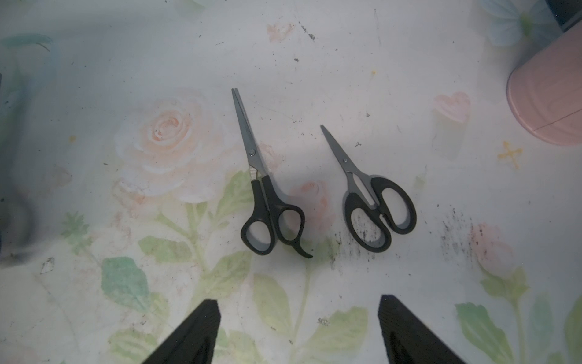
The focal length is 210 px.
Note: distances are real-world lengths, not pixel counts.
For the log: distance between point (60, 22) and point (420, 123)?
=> My estimate is 393 millimetres.
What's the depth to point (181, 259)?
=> About 171 millimetres from the camera.
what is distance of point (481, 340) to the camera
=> About 158 millimetres.
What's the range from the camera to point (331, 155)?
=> I'd say 194 millimetres.
